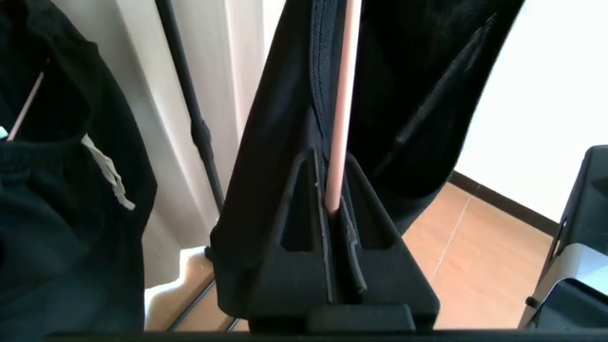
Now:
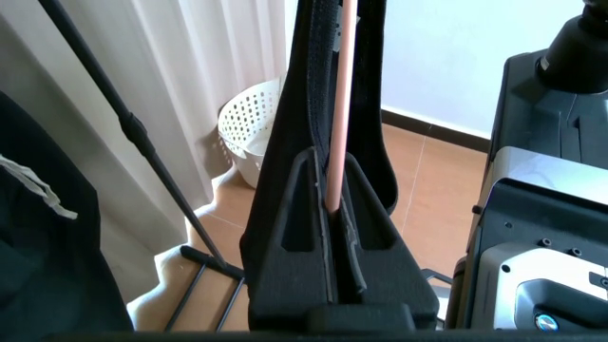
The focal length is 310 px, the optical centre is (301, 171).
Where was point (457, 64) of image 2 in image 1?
[522, 130]
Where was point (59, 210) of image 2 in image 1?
[122, 200]
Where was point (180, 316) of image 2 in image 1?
[190, 315]
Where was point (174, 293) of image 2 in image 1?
[189, 290]
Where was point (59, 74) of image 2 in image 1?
[149, 72]
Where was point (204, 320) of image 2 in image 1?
[213, 322]
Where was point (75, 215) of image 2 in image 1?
[133, 206]
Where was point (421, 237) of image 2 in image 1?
[447, 300]
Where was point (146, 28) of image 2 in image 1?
[231, 43]
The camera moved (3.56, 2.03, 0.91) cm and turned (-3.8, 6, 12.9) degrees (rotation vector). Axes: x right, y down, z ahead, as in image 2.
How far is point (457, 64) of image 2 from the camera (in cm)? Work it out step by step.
Same point in image 1: (522, 130)
Lens distortion: small
With the camera's turn undone = (522, 130) rotated by (3.8, -6, -12.9) degrees = (464, 70)
Shift in x = 464 - 457 = 7 px, too small to triangulate
Depth: about 125.0 cm
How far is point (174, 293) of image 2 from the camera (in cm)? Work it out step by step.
Same point in image 1: (189, 290)
Lens distortion: small
With the camera's turn undone = (189, 290) rotated by (3.8, -6, -12.9) degrees = (183, 297)
Shift in x = 183 - 174 = 9 px, too small to triangulate
Depth: about 116.4 cm
